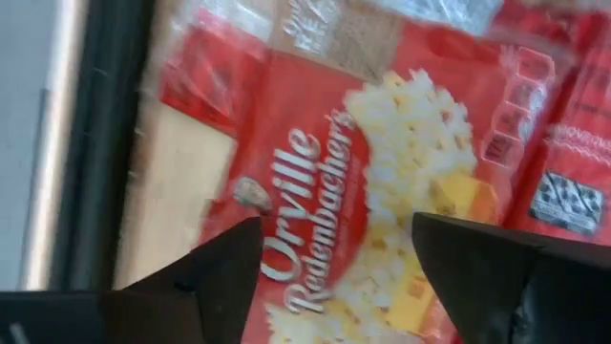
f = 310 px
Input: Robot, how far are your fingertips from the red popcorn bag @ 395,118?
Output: 4.3 cm
